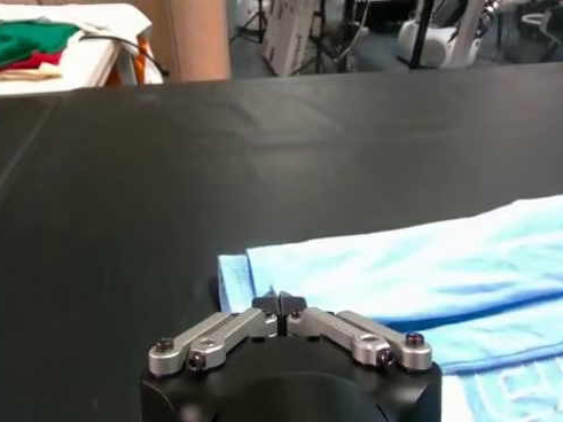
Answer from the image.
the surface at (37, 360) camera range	0.22 m
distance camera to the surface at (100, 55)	0.65 m
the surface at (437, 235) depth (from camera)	0.29 m
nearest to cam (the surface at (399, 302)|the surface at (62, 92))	the surface at (399, 302)
